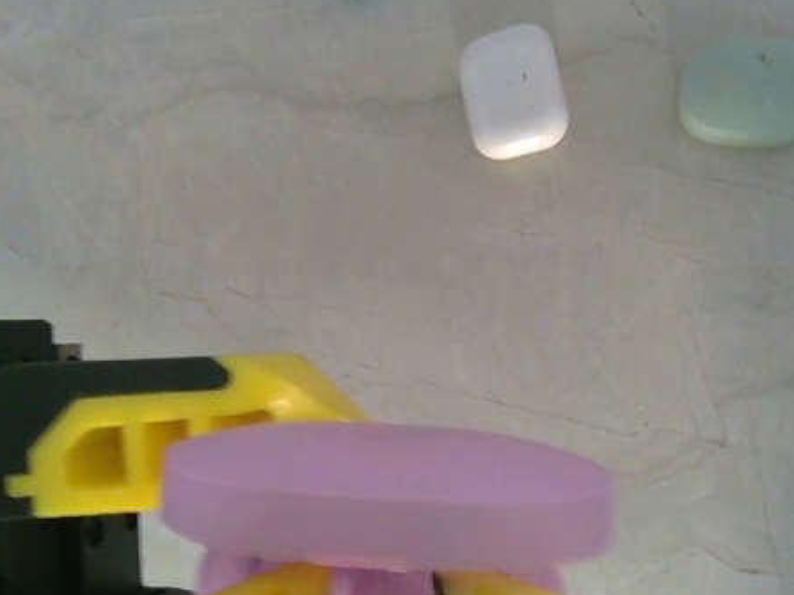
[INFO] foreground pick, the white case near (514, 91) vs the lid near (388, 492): the lid
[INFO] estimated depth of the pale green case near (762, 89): 279 mm
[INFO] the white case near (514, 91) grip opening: 43 mm
